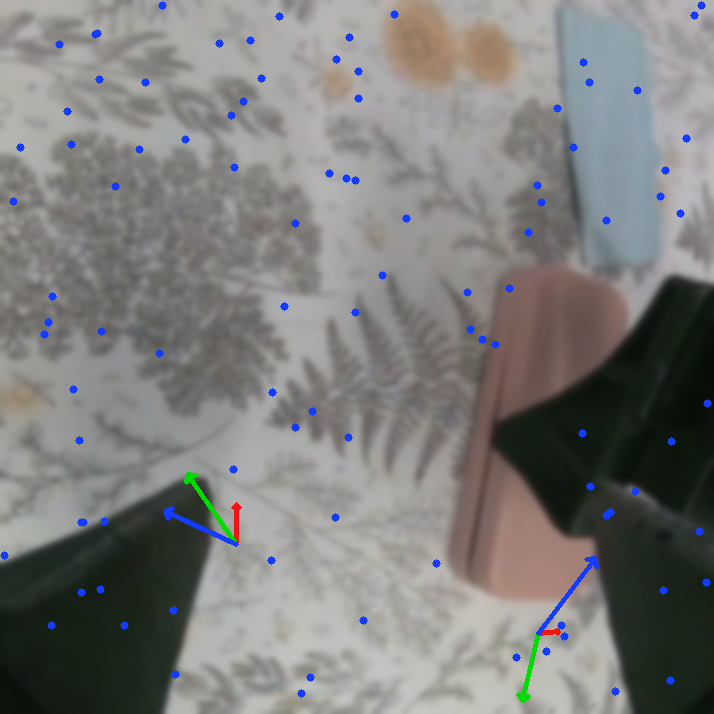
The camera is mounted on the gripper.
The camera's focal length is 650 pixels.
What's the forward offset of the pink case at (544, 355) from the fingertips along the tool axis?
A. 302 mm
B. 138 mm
B
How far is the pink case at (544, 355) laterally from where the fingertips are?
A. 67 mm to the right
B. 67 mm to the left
A
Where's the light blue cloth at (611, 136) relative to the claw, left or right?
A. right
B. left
A
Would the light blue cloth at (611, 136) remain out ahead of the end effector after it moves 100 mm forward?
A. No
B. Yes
B
